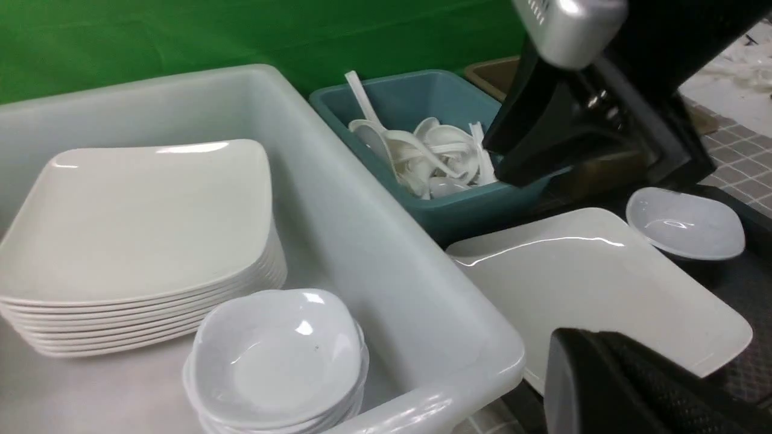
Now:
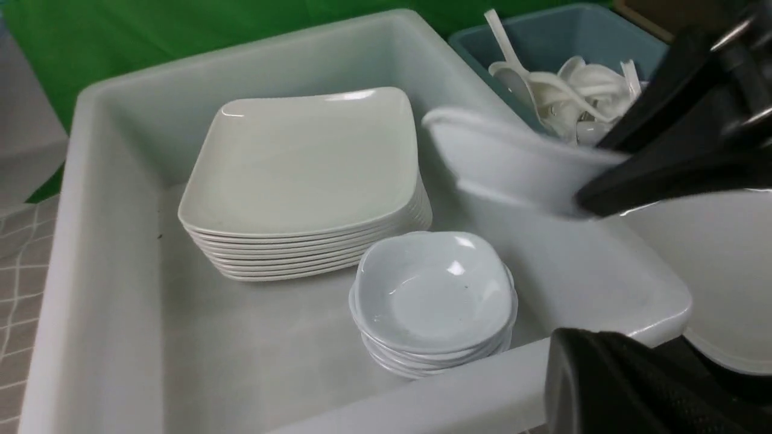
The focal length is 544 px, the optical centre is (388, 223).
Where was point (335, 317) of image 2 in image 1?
[174, 390]
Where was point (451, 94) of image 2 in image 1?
[309, 149]
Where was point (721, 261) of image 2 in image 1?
[562, 309]
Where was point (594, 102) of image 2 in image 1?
[446, 159]
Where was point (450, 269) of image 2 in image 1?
[298, 329]
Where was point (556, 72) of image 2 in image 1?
[412, 131]
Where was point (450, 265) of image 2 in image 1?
[298, 325]
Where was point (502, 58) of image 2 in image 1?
[361, 116]
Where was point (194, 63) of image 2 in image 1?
[19, 110]
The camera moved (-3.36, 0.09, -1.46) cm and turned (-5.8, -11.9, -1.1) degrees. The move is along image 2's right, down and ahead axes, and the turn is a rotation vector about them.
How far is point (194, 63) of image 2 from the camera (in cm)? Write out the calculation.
In image 1: (19, 110)
Lens distortion: small
Corrected for the turn = (19, 110) rotated by (5.8, 11.9, 1.1) degrees = (161, 61)
Shift in x = 161 - 194 = -33 px
Pixels from centre = 161 - 388 = -227 px
Depth = (focal length * move right - pixels from centre * move ahead) / shift = (544 * (-3.36) - (-227) * (-1.46)) / (-33) = (-1827.84 - 331.42) / (-33) = -2159.26 / (-33) = 65.4 cm
